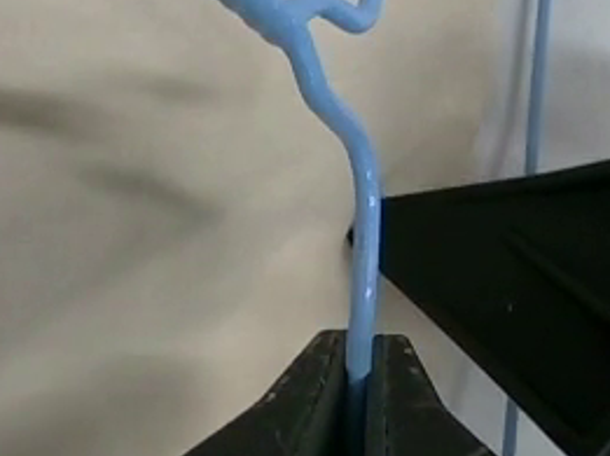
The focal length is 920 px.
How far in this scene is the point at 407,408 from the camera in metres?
0.108

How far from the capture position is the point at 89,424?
0.565 ft

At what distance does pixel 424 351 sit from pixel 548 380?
6.6cm

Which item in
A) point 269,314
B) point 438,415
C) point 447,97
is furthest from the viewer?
point 447,97

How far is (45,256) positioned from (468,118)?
11.4 centimetres

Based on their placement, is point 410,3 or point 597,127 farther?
point 597,127

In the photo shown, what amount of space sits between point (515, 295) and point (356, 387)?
0.059m

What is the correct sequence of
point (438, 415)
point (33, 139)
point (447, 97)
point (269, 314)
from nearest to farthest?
point (438, 415) < point (33, 139) < point (269, 314) < point (447, 97)

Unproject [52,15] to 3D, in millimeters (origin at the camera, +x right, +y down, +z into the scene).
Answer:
(-41, -35, 158)

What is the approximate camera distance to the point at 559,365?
0.167 meters

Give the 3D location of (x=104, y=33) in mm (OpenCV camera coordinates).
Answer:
(-34, -33, 163)

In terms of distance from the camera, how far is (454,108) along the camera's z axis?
0.227m

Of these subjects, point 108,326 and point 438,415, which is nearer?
point 438,415

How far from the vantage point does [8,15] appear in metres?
0.154

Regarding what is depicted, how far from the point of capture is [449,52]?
225mm

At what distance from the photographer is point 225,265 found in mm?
184

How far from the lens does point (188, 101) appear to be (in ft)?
0.576

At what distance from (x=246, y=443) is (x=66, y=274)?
0.078m

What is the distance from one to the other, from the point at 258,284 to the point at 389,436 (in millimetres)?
93

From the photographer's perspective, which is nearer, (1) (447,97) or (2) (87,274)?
(2) (87,274)

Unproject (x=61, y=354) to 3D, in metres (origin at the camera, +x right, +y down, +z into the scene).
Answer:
(-0.043, 0.023, 0.169)

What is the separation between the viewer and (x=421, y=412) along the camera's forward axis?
0.105 m

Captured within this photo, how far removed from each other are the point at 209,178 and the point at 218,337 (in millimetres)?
32
